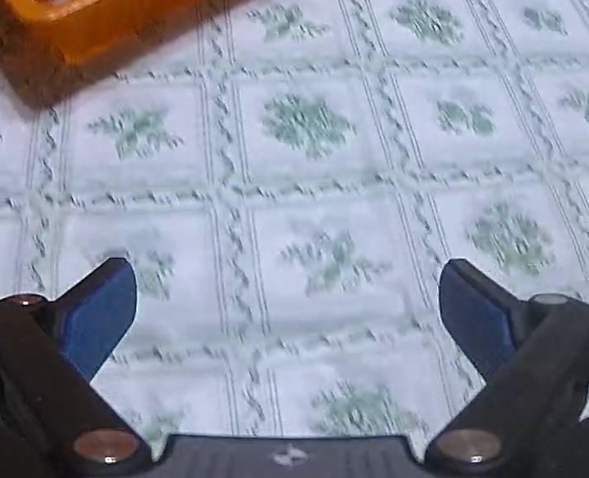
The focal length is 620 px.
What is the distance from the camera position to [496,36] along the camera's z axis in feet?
1.342

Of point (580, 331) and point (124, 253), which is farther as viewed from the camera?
point (124, 253)

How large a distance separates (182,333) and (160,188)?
0.268ft

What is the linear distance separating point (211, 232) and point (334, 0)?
20.0 centimetres

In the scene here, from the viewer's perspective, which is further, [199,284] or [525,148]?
[525,148]

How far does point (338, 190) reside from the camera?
0.334 m

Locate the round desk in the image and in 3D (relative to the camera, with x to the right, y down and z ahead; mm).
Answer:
(305, 125), at (6, -66, 354)

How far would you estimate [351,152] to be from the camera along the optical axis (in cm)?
34.6

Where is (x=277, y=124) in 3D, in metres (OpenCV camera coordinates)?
(-0.010, -0.066, 0.351)

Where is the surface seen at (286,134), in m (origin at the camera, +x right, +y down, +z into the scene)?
(-0.005, -0.059, 0.348)

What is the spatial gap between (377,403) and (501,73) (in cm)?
24.0

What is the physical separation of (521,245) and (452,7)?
0.195m

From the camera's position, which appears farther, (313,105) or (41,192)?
(313,105)

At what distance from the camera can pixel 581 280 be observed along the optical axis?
0.322 meters

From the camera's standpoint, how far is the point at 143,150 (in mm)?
332

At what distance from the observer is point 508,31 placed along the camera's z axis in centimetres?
41.3

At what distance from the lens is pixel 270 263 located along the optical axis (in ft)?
1.017

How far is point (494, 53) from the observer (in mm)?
400
